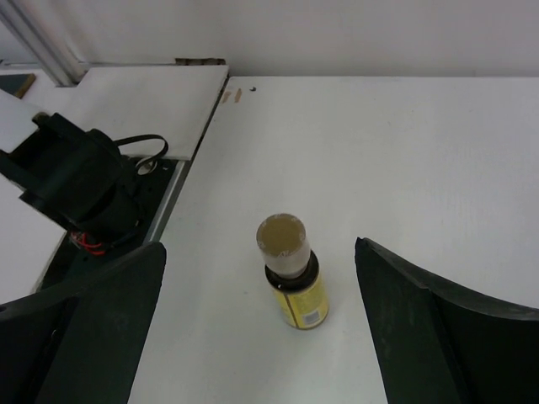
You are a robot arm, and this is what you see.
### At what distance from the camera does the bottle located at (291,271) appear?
about 20 cm

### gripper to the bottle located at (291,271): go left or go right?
right

